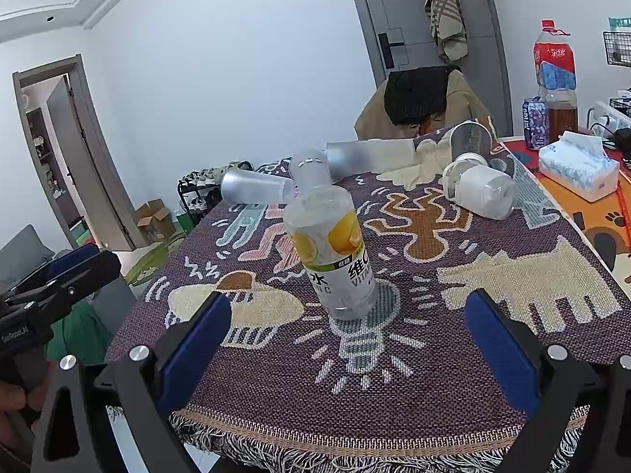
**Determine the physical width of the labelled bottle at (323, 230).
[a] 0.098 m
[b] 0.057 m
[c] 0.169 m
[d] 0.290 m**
[b] 0.057 m

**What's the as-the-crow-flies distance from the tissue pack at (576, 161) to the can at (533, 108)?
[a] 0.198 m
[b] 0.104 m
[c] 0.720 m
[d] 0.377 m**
[a] 0.198 m

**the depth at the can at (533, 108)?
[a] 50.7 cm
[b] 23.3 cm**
[a] 50.7 cm

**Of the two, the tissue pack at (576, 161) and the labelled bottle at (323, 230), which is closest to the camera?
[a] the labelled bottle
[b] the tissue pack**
[a] the labelled bottle

